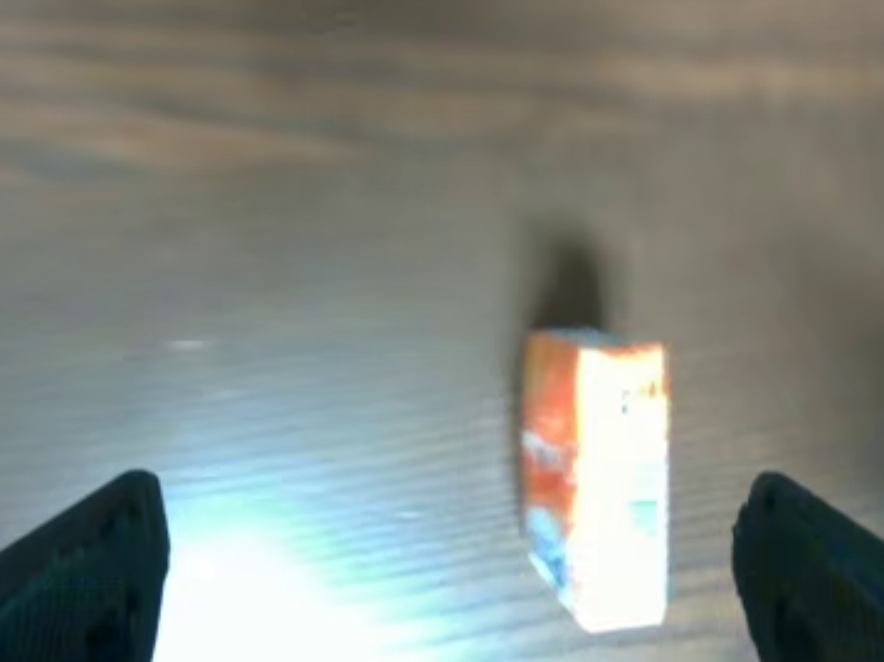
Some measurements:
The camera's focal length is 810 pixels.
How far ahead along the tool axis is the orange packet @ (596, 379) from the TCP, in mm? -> approx. 92 mm
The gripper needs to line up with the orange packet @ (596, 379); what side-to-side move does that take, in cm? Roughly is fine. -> 4 cm right
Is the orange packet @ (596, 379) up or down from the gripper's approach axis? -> down
